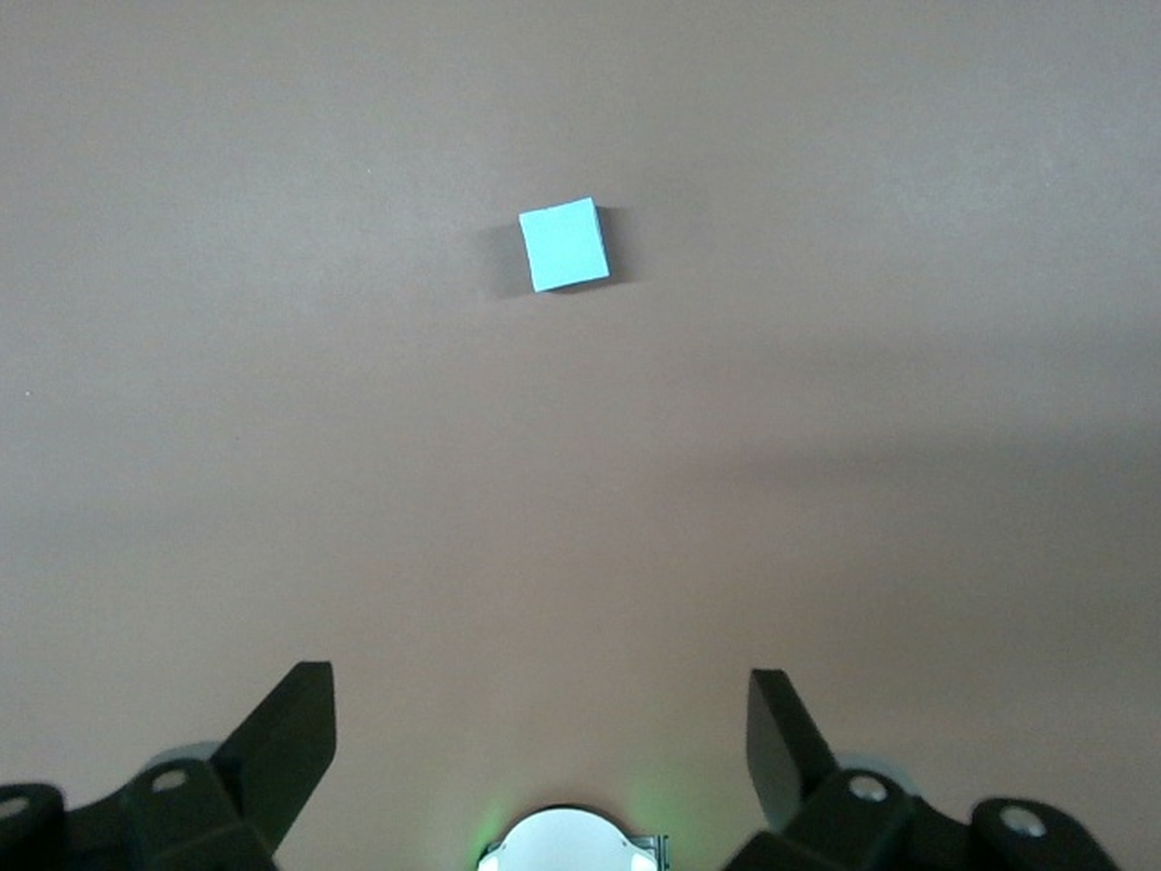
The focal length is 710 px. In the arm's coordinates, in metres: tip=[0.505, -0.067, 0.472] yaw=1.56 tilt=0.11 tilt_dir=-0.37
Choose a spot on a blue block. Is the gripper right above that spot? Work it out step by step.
Blue block: pixel (563, 234)
Going straight down, the gripper lands at: (595, 412)
Error right in the image ≈ -0.022 m
Error up in the image ≈ 0.146 m
Image right, in the arm's axes = (cos(yaw), sin(yaw)) = (cos(1.56), sin(1.56)) = (0.011, 1.000)
Image up, in the arm's axes = (-sin(yaw), cos(yaw)) = (-1.000, 0.011)
Move = error right × image right + error up × image up = -0.022 × (0.011, 1.000) + 0.146 × (-1.000, 0.011) = (-0.146, -0.020) m
New position = tip + move = (0.505, -0.067) + (-0.146, -0.020) = (0.359, -0.087) m
Distance to move = √((-0.146)² + (-0.020)²) = 0.147 m
Lined up (within 0.02 m)? 0.147 ≥ 0.02, so no
